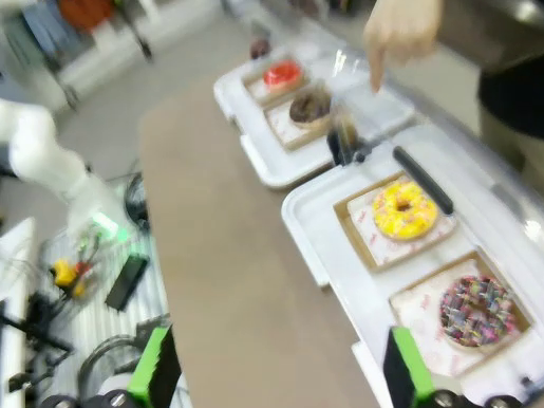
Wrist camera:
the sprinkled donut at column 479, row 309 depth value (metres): 0.39
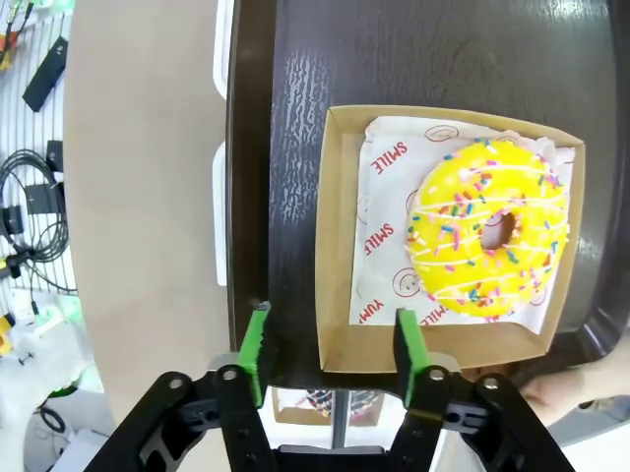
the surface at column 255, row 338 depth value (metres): 0.12
